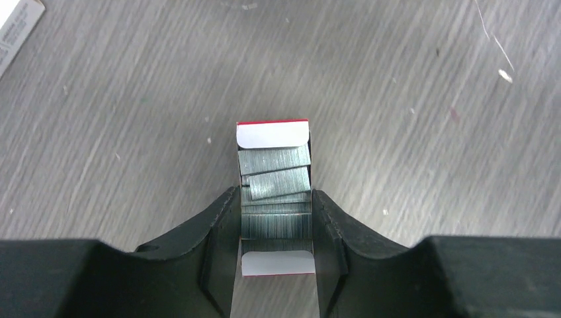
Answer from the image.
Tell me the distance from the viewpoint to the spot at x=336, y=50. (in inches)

Approx. 6.1 in.

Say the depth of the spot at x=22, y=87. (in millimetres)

Approx. 158 mm.

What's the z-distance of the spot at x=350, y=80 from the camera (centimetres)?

Approx. 15.5 cm.

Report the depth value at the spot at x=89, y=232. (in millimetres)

Approx. 155 mm.

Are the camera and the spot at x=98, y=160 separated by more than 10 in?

No.

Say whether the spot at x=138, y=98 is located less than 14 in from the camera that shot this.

Yes.

